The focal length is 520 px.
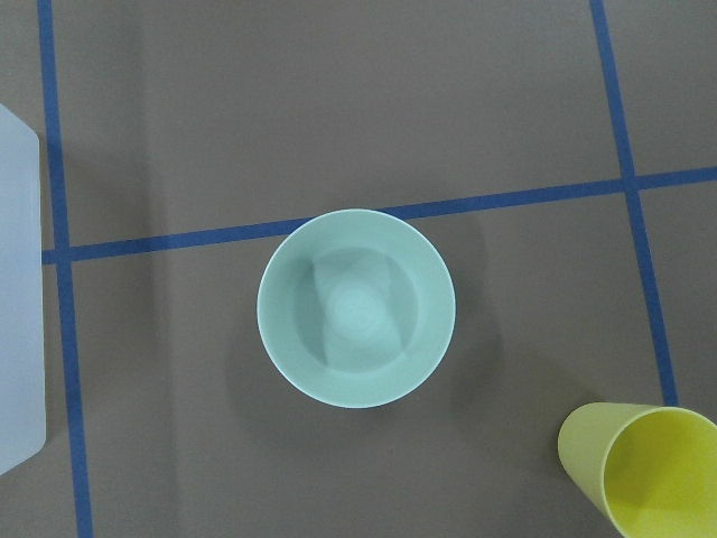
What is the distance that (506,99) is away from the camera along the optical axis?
36.9 cm

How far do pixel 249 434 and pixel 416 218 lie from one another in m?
0.183

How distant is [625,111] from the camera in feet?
1.214

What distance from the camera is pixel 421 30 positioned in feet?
1.219

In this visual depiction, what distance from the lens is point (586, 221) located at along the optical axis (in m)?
0.362

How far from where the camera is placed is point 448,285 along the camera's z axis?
312 mm

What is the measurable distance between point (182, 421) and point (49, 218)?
165 mm

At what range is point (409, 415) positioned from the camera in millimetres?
347

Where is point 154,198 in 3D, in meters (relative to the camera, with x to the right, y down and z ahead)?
(-0.140, -0.050, 0.356)

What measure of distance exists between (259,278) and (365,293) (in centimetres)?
7.3

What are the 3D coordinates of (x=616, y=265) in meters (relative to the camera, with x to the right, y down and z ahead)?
(0.178, -0.005, 0.360)

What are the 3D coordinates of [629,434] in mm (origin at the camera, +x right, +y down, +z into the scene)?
(178, 107, 343)

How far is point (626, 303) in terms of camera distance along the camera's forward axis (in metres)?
0.357

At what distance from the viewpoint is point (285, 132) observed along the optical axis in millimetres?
363

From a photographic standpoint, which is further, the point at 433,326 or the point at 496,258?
the point at 496,258

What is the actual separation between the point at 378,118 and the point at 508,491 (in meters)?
0.268

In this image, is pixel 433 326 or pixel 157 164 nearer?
pixel 433 326

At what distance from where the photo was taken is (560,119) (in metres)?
0.368

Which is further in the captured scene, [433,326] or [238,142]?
[238,142]

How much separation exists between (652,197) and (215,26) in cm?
33.0

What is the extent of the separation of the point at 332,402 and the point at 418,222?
137mm
